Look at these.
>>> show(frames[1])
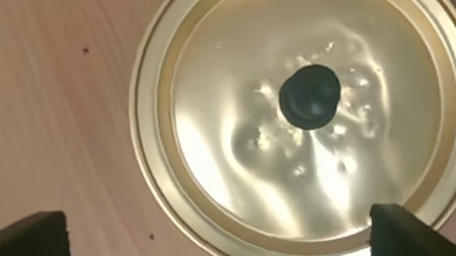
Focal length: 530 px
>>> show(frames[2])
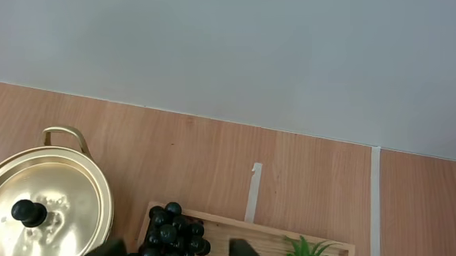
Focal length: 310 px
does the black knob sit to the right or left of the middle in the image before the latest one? Right.
